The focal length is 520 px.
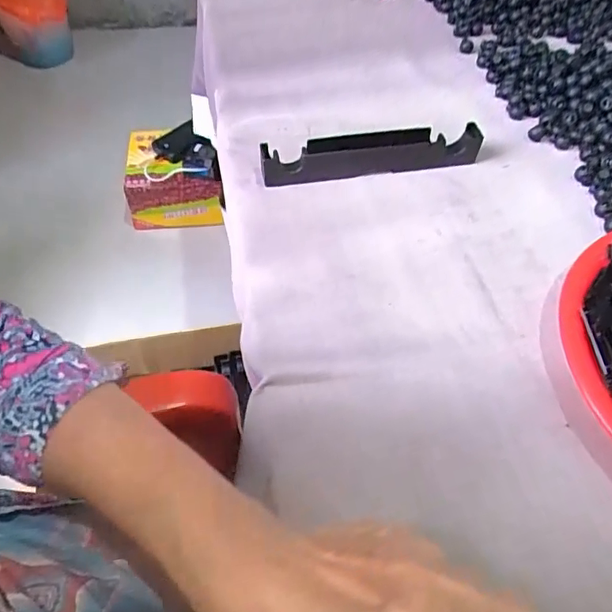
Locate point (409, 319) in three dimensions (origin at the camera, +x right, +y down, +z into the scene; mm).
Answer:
(74, 10, 372)

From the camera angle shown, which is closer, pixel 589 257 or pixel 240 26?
pixel 589 257

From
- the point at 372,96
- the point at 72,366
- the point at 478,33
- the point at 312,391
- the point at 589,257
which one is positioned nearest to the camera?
the point at 72,366

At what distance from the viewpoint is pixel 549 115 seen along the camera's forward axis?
52.1cm

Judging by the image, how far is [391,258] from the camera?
40.7 centimetres

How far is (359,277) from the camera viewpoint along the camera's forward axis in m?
0.395

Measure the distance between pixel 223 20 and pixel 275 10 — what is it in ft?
0.228

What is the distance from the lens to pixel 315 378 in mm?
340

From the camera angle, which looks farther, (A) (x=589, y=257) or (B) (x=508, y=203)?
(B) (x=508, y=203)

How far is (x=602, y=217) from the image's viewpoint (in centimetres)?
43.8

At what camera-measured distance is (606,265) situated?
1.231 feet

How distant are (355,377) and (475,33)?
0.516m

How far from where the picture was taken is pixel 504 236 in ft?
1.403

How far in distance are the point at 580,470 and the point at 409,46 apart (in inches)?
20.90

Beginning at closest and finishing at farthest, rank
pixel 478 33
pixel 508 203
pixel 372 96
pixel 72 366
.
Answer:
pixel 72 366 < pixel 508 203 < pixel 372 96 < pixel 478 33

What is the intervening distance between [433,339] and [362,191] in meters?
0.166

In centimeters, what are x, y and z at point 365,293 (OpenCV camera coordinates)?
(4.4, -0.9, 38.5)

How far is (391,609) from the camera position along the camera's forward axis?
197mm

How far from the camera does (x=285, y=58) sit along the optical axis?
2.025ft

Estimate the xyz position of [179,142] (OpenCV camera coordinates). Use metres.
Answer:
(-0.279, -0.361, 1.150)

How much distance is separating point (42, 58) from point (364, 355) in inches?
71.22

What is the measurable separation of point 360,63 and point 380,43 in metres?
0.057

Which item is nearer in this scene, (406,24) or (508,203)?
(508,203)
